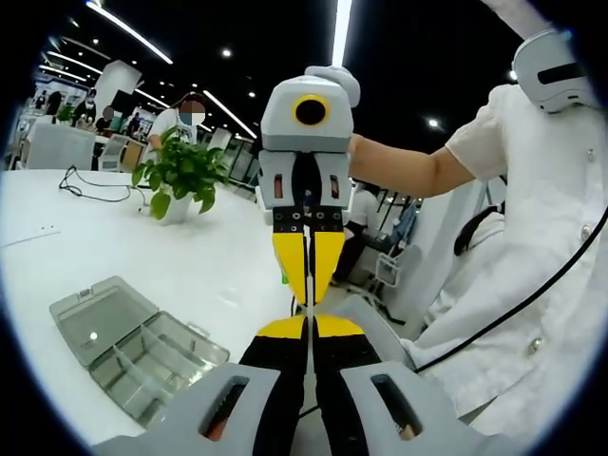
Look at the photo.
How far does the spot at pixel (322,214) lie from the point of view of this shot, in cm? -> around 13.9 centimeters
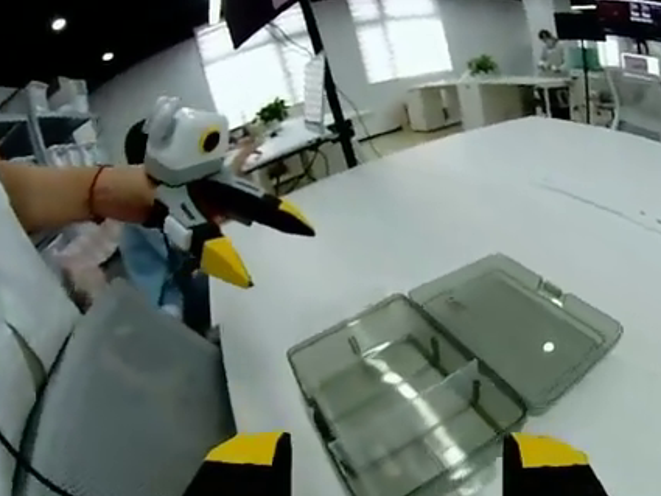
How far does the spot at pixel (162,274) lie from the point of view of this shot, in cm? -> around 99.8 centimeters
